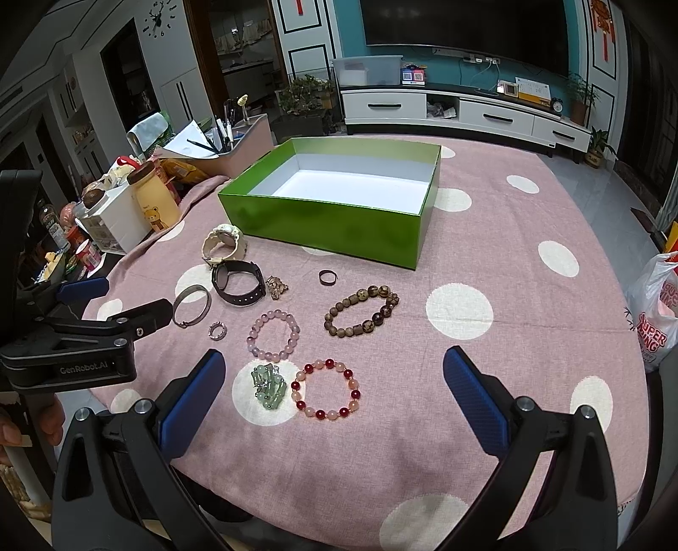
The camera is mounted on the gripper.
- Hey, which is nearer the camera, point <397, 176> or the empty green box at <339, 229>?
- The empty green box at <339, 229>
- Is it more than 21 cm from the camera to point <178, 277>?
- Yes
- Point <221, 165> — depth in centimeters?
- ~51.4 cm
